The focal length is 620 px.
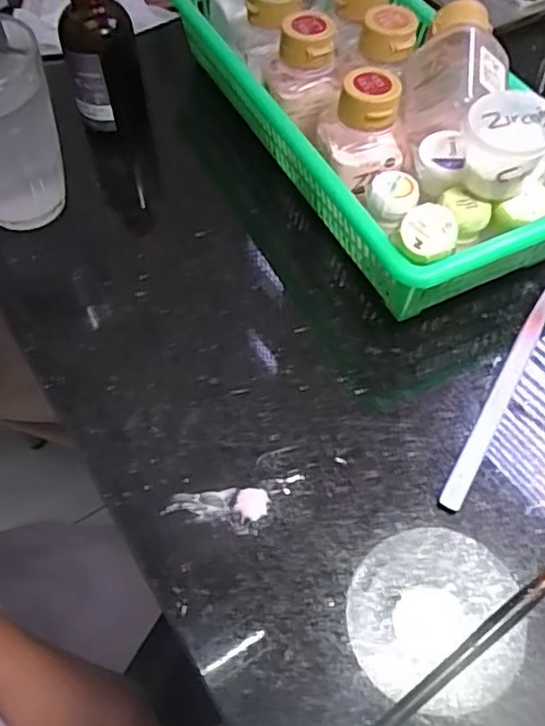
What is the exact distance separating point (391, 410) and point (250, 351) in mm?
75

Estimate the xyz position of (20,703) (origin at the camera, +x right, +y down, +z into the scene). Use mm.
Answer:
(-141, 192, 335)

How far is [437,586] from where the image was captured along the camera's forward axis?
0.253 meters

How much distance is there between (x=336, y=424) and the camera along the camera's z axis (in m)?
0.293

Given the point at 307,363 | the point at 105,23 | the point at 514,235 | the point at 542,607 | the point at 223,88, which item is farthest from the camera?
the point at 223,88

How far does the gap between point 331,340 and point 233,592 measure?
134mm

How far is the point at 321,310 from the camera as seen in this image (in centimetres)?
33.1

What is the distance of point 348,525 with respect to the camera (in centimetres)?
26.6

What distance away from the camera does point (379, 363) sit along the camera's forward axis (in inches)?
12.25

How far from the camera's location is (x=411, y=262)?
0.893 feet

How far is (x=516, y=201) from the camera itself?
1.001 ft

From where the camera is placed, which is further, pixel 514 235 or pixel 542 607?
pixel 514 235

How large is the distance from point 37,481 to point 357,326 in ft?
3.013

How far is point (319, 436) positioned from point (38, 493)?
922 mm

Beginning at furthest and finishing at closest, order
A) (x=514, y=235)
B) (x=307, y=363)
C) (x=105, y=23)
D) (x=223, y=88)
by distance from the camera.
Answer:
(x=223, y=88) → (x=105, y=23) → (x=307, y=363) → (x=514, y=235)

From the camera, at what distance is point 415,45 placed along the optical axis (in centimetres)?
34.2

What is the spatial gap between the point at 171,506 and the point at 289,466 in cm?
5.6

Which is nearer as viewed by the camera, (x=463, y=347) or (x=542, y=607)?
(x=542, y=607)

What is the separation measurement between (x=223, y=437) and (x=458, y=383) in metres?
0.116

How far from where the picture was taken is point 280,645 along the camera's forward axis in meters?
0.240

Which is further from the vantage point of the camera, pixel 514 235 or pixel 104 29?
pixel 104 29

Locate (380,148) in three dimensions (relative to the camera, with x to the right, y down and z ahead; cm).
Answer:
(5.5, -10.9, 32.6)

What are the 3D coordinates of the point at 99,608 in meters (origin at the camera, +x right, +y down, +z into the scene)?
(-0.131, 0.186, 0.459)
